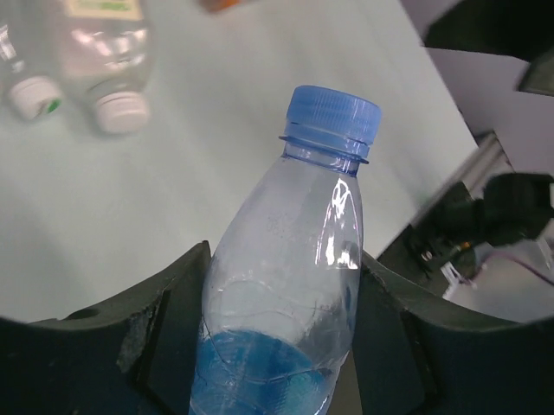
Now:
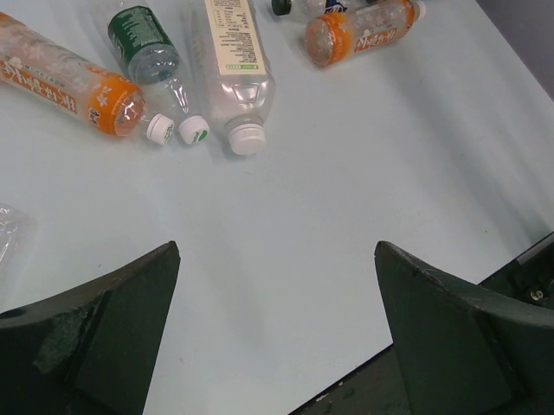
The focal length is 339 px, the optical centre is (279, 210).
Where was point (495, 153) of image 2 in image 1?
[390, 119]
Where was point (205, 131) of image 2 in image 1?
[57, 101]
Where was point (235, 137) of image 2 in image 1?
[106, 109]
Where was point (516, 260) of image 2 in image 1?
[410, 225]
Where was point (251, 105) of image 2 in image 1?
[123, 64]
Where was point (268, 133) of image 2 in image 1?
[151, 102]
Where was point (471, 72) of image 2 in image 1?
[367, 30]
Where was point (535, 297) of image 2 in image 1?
[425, 258]
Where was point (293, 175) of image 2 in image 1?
[188, 153]
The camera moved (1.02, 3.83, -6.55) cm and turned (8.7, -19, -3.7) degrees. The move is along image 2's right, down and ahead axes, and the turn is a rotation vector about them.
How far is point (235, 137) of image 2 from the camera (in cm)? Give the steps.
In image 1: (106, 109)
Lens distortion: small
Without the rotation = (106, 109) rotated by (-8.7, 19, 3.7) degrees = (239, 164)
Disparity in y = 164 - 137 = 27 px
Pixels from centre = 164 - 210 = -46 px
Depth = (focal length * move down - pixels from centre * move ahead) / disparity = (339 * 3.83 - (-46) * (-6.55)) / 27 = (1298.37 - 301.3) / 27 = 997.07 / 27 = 36.9 cm
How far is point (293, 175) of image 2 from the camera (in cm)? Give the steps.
In image 1: (188, 153)
Lens distortion: small
Without the rotation = (188, 153) rotated by (-8.7, 19, 3.7) degrees = (305, 204)
Disparity in y = 204 - 175 = 29 px
Pixels from centre = 204 - 210 = -6 px
Depth = (focal length * move down - pixels from centre * move ahead) / disparity = (339 * 3.83 - (-6) * (-6.55)) / 29 = (1298.37 - 39.3) / 29 = 1259.07 / 29 = 43.4 cm
